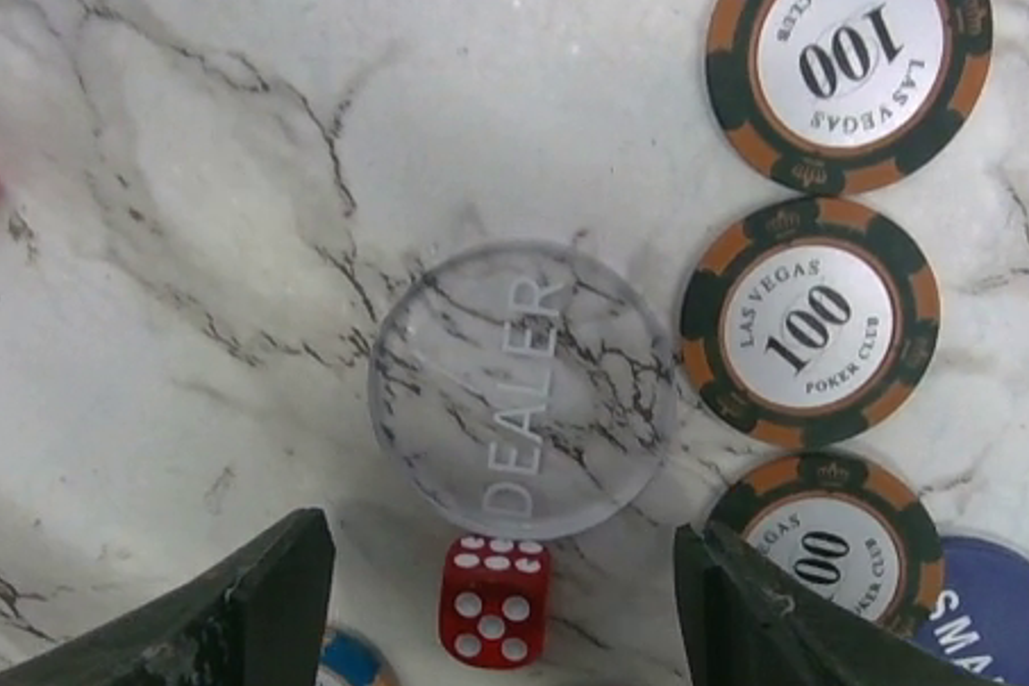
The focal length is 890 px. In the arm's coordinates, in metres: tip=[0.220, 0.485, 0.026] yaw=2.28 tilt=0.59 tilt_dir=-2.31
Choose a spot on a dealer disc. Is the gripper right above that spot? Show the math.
Dealer disc: at (528, 389)
Where the gripper would land: (508, 543)
Gap right in the picture ≈ 0.003 m
Gap up in the picture ≈ 0.025 m
Picture right, in the arm's axes = (cos(yaw), sin(yaw)) = (cos(2.28), sin(2.28)) = (-0.651, 0.759)
Picture up, in the arm's axes = (-sin(yaw), cos(yaw)) = (-0.759, -0.651)
Move = gap right × picture right + gap up × picture up = 0.003 × (-0.651, 0.759) + 0.025 × (-0.759, -0.651) = (-0.021, -0.014) m
Target = tip + move = (0.220, 0.485) + (-0.021, -0.014) = (0.199, 0.471) m
Distance to move = √((-0.021)² + (-0.014)²) = 0.025 m
Lined up (within 0.02 m)? 0.025 ≥ 0.02, so no
